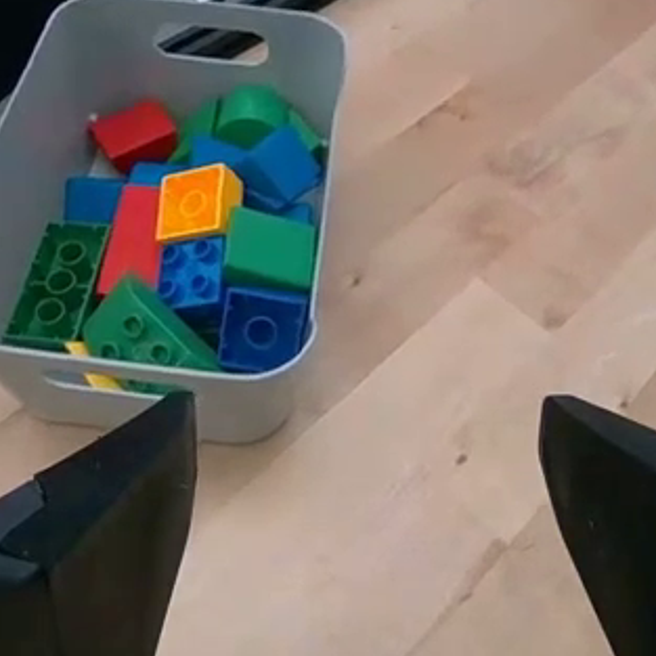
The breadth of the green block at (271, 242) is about 4cm.
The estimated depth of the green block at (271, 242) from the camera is 29cm.
